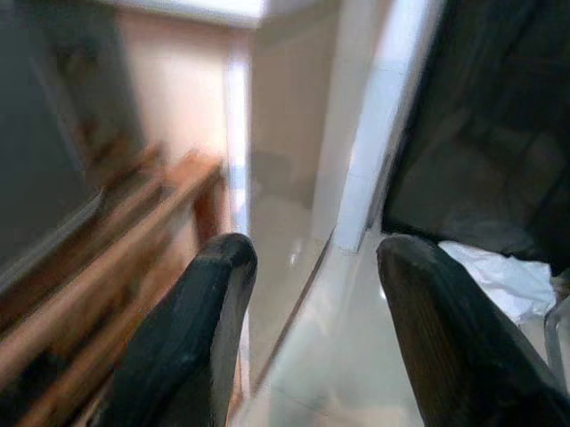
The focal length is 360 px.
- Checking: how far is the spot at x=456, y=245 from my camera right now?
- Looks like 1057 millimeters.
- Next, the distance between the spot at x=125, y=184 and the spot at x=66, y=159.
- The distance is about 90 millimeters.
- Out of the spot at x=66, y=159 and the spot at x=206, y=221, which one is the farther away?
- The farther one is the spot at x=206, y=221.
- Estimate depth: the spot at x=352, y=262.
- The camera is 1088 millimeters from the spot at x=352, y=262.
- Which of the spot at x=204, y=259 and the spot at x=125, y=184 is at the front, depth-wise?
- The spot at x=204, y=259.
